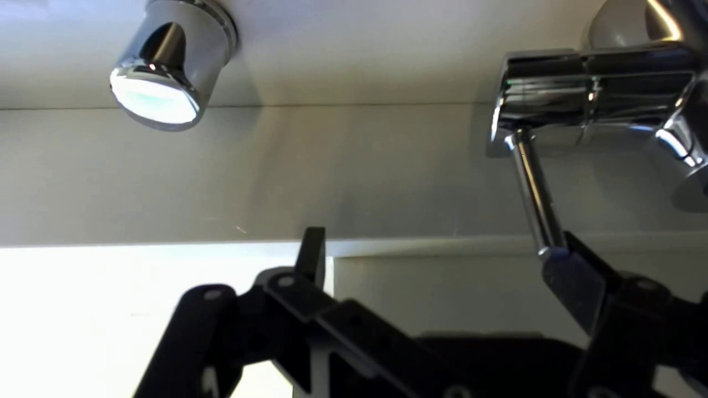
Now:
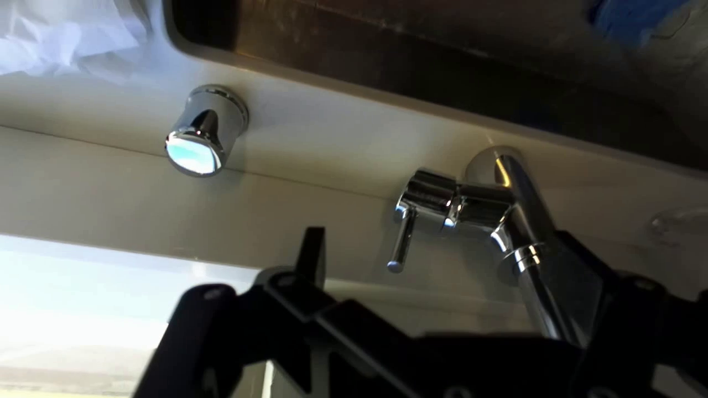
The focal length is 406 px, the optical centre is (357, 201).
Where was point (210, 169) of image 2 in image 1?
[191, 116]
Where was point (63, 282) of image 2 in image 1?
[82, 284]
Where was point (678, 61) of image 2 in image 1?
out of view
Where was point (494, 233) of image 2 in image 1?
[663, 131]
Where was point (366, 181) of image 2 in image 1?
[430, 84]
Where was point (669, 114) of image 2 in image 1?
out of view
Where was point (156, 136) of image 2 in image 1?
hidden
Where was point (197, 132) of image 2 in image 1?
[150, 67]
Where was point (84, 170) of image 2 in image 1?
[67, 146]
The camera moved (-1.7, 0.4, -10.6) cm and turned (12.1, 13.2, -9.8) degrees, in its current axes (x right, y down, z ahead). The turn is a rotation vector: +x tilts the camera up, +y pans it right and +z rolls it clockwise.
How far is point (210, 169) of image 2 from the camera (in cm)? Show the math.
Same point in image 1: (191, 116)
Lens distortion: small
With the camera's turn undone = (191, 116) rotated by (-12.1, -13.2, 9.8) degrees = (88, 160)
Disparity in x = 88 − 210 = -122 px
Pixels from centre = 88 − 357 = -269 px
Depth = (focal length × move right − pixels from centre × move ahead) / disparity = (406 × (-1.7) − (-269) × (-10.6)) / (-122) = (-690.2 − 2851.4) / (-122) = -3541.6 / (-122) = 29.0 cm
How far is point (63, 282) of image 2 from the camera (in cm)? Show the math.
Same point in image 1: (82, 284)
Lens distortion: small
With the camera's turn undone = (82, 284) rotated by (-12.1, -13.2, 9.8) degrees = (-133, 336)
Disparity in x = -133 − 63 = -196 px
Pixels from centre = -133 − 357 = -490 px
Depth = (focal length × move right − pixels from centre × move ahead) / disparity = (406 × (-1.7) − (-490) × (-10.6)) / (-196) = (-690.2 − 5194) / (-196) = -5884.2 / (-196) = 30.0 cm
